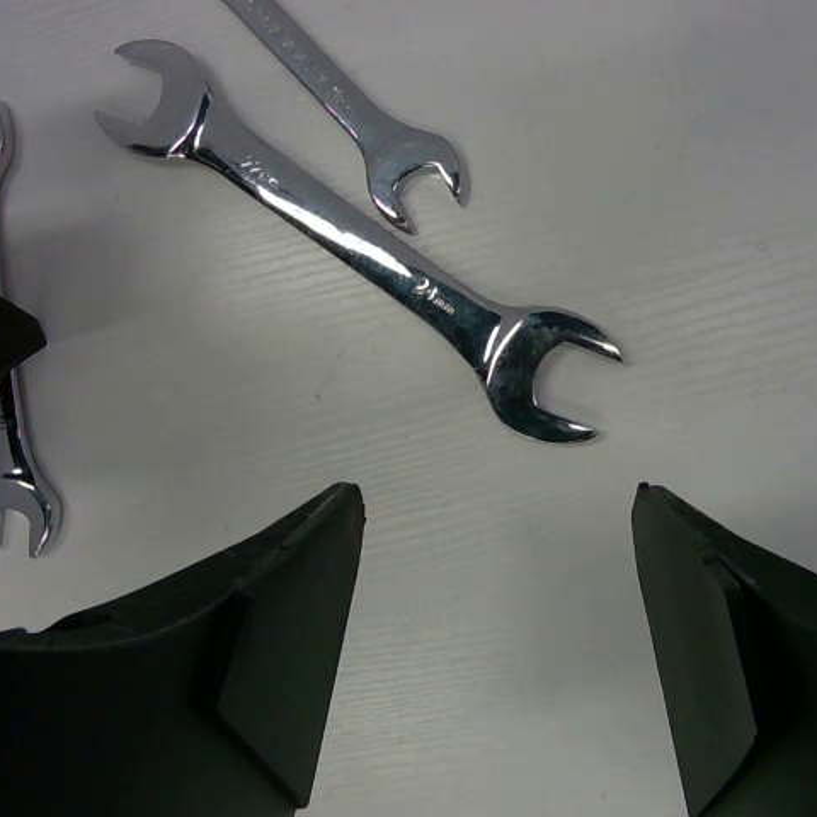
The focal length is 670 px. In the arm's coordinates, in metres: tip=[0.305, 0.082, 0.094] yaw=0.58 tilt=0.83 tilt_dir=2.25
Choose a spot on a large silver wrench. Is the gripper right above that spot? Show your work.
Large silver wrench: at (14, 485)
Spot straight below the gripper: (525, 456)
Gap right in the picture ~ -0.200 m
Gap up in the picture ~ -0.013 m
Picture right, in the arm's axes = (cos(yaw), sin(yaw)) = (cos(0.58), sin(0.58)) = (0.836, 0.548)
Picture up, in the arm's axes = (-sin(yaw), cos(yaw)) = (-0.548, 0.836)
Move = gap right * picture right + gap up * picture up = -0.200 * (0.836, 0.548) + (-0.013) * (-0.548, 0.836) = (-0.160, -0.120) m
Goal = tip + move = (0.305, 0.082) + (-0.160, -0.120) = (0.145, -0.038) m
Length of the move = sqrt((-0.160)**2 + (-0.120)**2) = 0.200 m
Lined up (within 0.02 m)? 0.200 >= 0.02, so no
